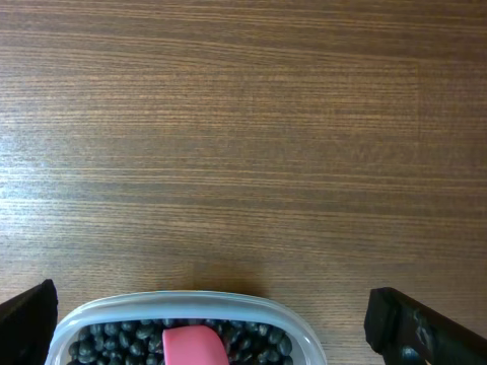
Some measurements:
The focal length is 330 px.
[request] How far forward of the tool tip is the pink scoop, along the tool axis?
A. 59 millimeters
B. 27 millimeters
C. 128 millimeters
D. 277 millimeters
[reply] A.
[request] How big is the sideways gap from the hand to the pink scoop, and which way (millimetres)?
[reply] 13 millimeters left
[request] In the wrist camera, up or down from the end effector centerline, how far is the pink scoop?
A. 93 millimeters up
B. 93 millimeters down
[reply] B.
